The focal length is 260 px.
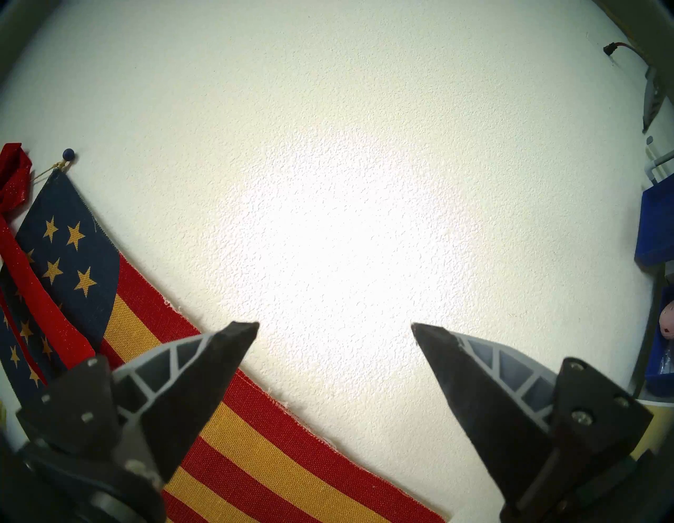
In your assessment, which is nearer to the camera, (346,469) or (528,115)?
(346,469)

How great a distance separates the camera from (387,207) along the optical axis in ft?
1.017

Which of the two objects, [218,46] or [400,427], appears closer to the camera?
[400,427]

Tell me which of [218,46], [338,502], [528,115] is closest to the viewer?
[338,502]

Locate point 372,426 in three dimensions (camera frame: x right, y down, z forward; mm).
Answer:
(42, 187, 271)

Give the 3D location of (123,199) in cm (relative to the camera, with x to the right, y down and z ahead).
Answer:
(-26.9, -7.7, 28.7)

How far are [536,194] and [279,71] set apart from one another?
40.2 centimetres

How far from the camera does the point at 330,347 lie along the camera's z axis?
0.281 m

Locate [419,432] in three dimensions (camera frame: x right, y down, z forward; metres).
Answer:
(0.097, 0.199, 0.273)

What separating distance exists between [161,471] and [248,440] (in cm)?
24.1

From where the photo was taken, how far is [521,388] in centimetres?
6.4

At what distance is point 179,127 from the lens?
306 mm

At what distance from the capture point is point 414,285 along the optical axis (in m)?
0.298

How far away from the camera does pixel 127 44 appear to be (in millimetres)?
322

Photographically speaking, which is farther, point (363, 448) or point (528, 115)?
point (528, 115)

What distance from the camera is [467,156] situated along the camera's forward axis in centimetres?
32.9

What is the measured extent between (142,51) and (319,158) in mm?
368

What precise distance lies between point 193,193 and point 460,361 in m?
0.323

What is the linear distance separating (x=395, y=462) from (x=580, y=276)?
35.9 centimetres

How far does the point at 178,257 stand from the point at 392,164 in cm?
28.2

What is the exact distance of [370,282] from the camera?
0.968 feet

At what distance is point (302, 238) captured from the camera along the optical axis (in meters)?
0.297

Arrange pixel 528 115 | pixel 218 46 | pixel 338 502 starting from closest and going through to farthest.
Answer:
pixel 338 502 < pixel 218 46 < pixel 528 115
